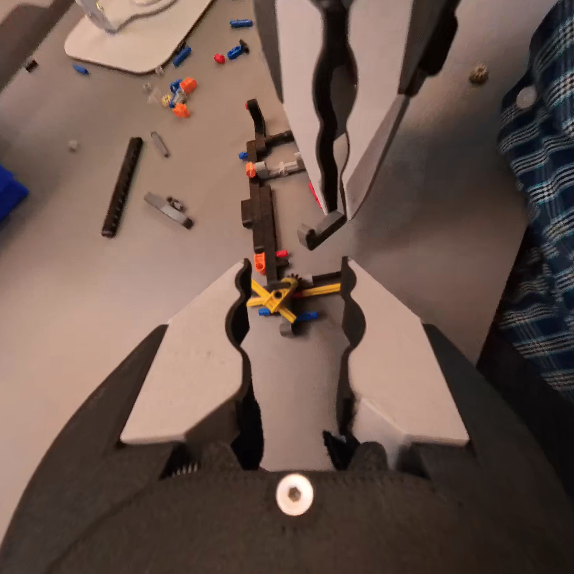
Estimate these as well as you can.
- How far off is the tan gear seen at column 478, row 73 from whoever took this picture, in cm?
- It's about 21.7 cm away.
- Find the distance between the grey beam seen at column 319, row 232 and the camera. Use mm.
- Looks like 169 mm.
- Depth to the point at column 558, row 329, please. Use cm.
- The point at column 558, row 329 sits about 16.3 cm away.
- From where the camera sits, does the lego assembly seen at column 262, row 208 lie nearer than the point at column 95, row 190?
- Yes
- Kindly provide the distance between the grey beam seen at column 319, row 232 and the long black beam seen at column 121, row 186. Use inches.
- Just about 7.9 in.
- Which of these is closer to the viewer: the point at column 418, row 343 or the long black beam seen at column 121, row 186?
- Should be the point at column 418, row 343.
